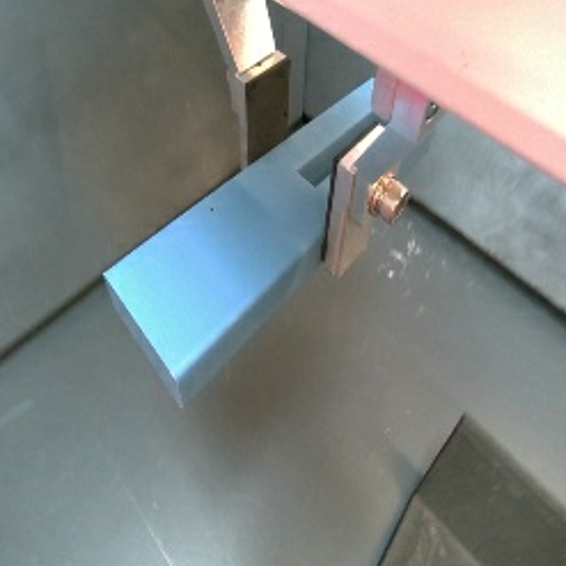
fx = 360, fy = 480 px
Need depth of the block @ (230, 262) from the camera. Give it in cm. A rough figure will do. 12cm.
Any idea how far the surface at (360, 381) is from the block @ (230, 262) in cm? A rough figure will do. 13cm.
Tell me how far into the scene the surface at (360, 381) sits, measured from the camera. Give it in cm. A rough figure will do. 22cm.
